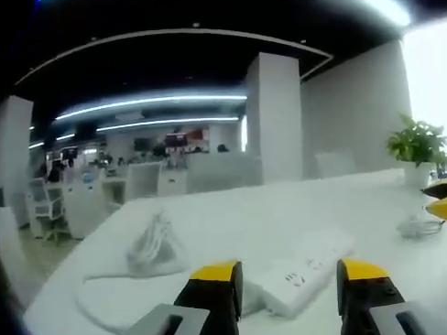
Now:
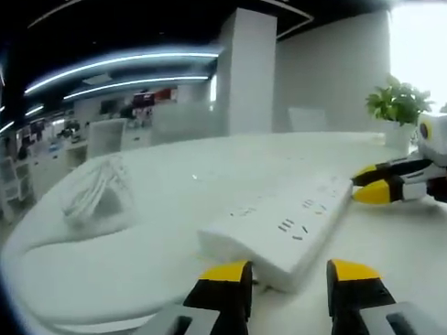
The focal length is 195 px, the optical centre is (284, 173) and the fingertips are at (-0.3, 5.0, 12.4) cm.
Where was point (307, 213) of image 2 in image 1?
[308, 268]
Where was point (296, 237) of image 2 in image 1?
[296, 284]
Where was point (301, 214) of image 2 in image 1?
[303, 267]
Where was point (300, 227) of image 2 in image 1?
[300, 278]
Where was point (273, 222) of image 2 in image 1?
[282, 274]
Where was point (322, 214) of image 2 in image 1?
[318, 270]
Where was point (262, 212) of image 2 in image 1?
[277, 265]
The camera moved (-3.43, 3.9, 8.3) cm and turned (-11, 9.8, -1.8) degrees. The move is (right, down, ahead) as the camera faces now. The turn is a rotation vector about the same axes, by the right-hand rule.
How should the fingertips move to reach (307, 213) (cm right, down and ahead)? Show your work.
In image 1: (308, 268)
Lens distortion: large, but it mostly cancels out here
Corrected for the turn = (308, 268) rotated by (11, -9.8, 1.8) degrees = (272, 225)
Shift in x = 272 - 307 = -35 px
Pixels from centre = 272 - 284 = -12 px
Depth = (focal length × move right - pixels from centre × move ahead) / shift = (195 × (-3.43) - (-12) × 8.3) / (-35) = (-668.85 - (-99.6)) / (-35) = -569.25 / (-35) = 16.3 cm
Right of the camera = (x - centre x) × depth / focal length = (307 - 284) × 16.3 / 195 = 1.9 cm
Down from the camera = (y - centre y) × depth / focal length = (213 - 173) × 16.3 / 195 = 3.3 cm
Offset = (right, down, depth) - fingertips = (1.9, 3.3, 16.3) - (-0.3, 5.0, 12.4) = (2.2, -1.7, 3.9) cm
Is that point where the fingertips would close? no
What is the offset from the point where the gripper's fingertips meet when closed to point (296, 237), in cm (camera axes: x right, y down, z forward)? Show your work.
In image 1: (296, 284)
Lens distortion: large, but it mostly cancels out here
Corrected for the turn = (296, 284) rotated by (11, -9.8, 1.8) degrees = (260, 239)
Shift in x = 260 - 296 = -36 px
Pixels from centre = 260 - 284 = -24 px
Depth = (focal length × move right - pixels from centre × move ahead) / shift = (195 × (-3.43) - (-24) × 8.3) / (-36) = (-668.85 - (-199.2)) / (-36) = -469.65 / (-36) = 13.0 cm
Right of the camera ≈ 0.8 cm
Down from the camera ≈ 4.5 cm
Offset = (right, down, depth) - fingertips = (0.8, 4.5, 13.0) - (-0.3, 5.0, 12.4) = (1.1, -0.5, 0.6) cm
Is that point where the fingertips would close? maybe
